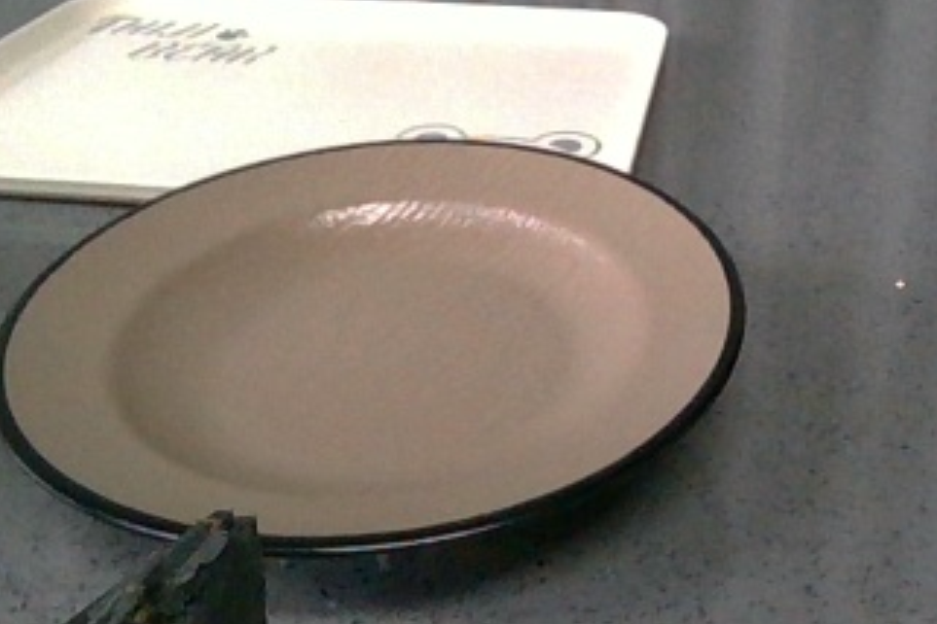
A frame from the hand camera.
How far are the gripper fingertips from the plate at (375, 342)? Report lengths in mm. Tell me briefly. Looks like 306 millimeters.
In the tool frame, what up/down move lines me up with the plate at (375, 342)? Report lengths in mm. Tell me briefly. Go 143 millimeters down.
